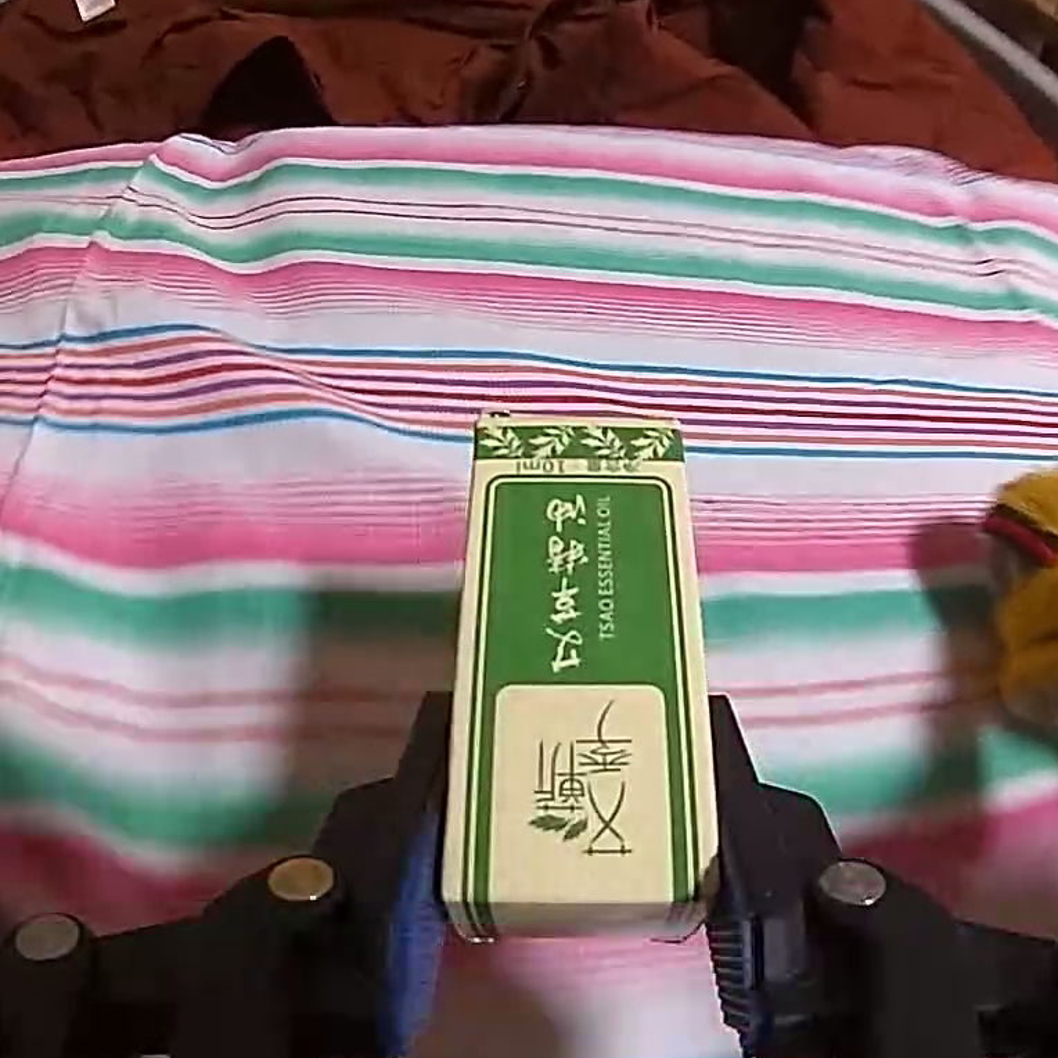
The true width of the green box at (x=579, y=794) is 0.030 meters.
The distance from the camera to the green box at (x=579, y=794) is 0.092 meters.
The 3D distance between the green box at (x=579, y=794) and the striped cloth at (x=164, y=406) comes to 0.162 meters.
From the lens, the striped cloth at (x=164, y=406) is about 0.200 meters away.
